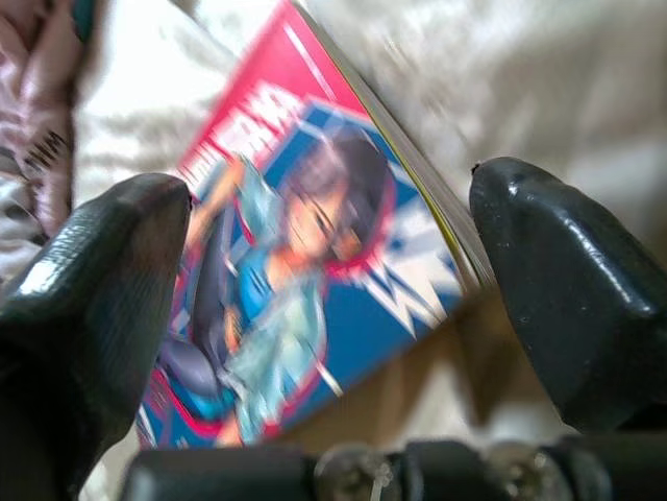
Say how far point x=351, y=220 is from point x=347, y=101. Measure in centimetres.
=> 5 centimetres
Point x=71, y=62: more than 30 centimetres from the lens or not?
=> Yes
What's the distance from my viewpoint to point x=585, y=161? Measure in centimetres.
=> 11 centimetres
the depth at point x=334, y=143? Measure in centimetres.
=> 15 centimetres
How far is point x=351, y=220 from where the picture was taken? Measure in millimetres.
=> 141 millimetres
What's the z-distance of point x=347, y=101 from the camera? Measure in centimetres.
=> 15 centimetres
